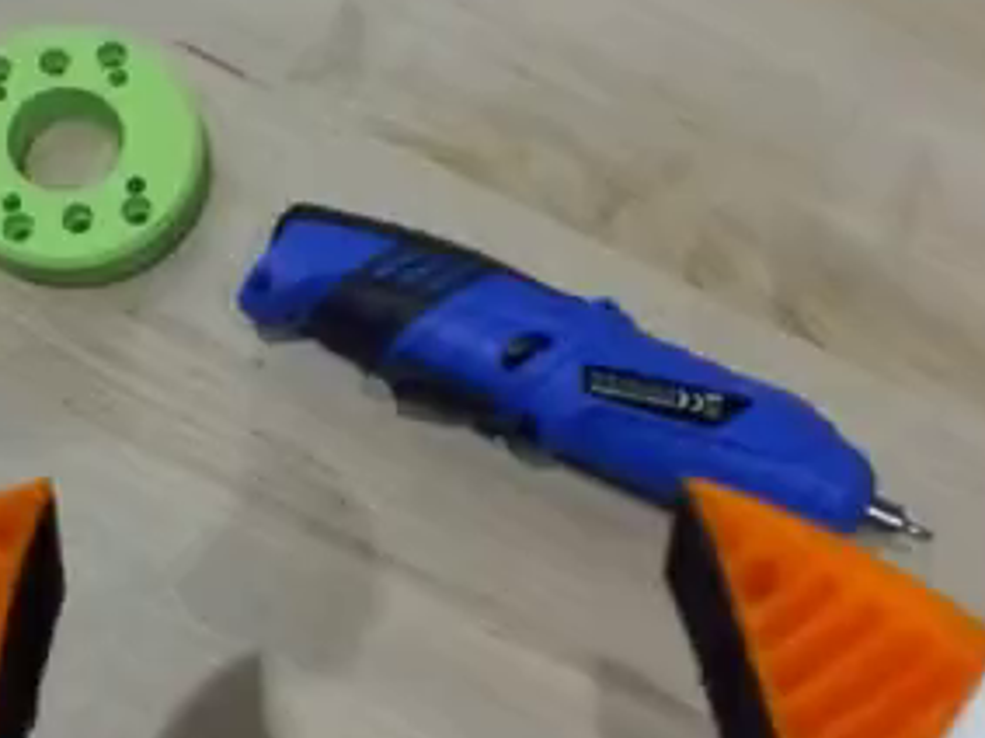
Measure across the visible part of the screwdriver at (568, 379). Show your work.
Real span ≈ 20.5 cm
Endpoints: (256, 262), (885, 498)
Apparent span = √((885 - 256)² + (498 - 262)²) = 672 px
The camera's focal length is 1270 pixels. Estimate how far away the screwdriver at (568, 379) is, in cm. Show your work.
Depth = focal length · real span / apparent span = 1270 · 20.5 / 672 = 38.7 cm
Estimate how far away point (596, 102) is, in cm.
45.6
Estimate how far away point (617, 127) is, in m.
0.45
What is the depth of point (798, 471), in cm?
38.0
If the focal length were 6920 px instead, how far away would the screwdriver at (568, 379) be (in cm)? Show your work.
Depth = focal length · real span / apparent span = 6920 · 20.5 / 672 = 211.1 cm
